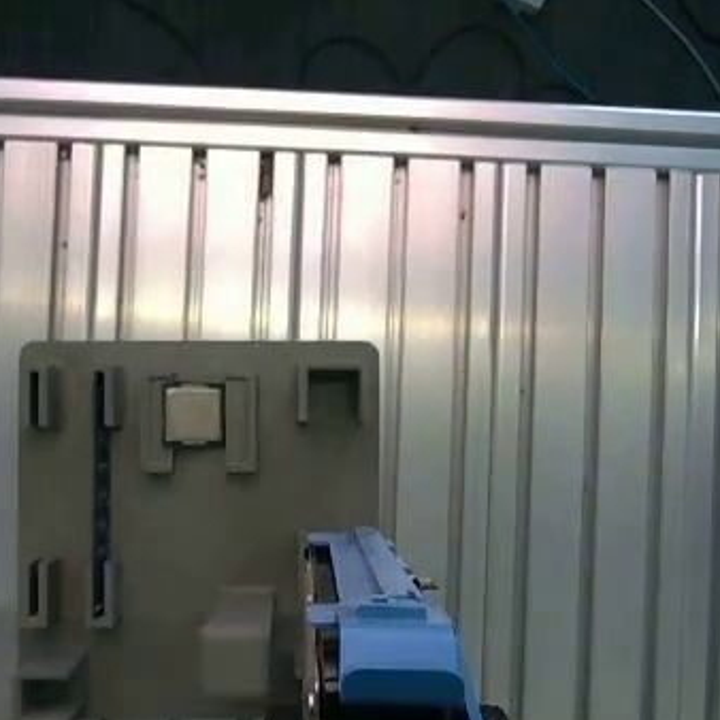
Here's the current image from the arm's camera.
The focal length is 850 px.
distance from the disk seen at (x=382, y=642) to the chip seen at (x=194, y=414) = 15 in
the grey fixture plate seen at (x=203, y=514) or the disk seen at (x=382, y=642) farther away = The grey fixture plate
